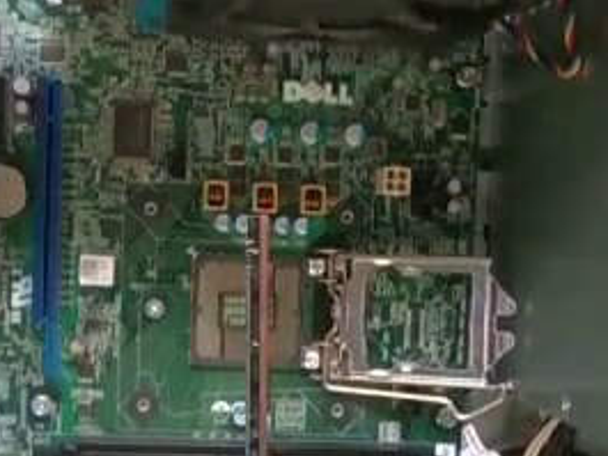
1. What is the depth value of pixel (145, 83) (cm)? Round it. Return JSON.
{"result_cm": 34}
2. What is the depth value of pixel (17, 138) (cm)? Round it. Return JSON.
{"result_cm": 33}
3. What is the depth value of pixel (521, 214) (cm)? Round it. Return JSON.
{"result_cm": 34}
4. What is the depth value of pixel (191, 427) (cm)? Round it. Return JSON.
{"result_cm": 34}
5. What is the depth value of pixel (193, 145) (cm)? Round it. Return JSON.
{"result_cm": 34}
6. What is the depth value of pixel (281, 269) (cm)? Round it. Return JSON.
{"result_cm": 35}
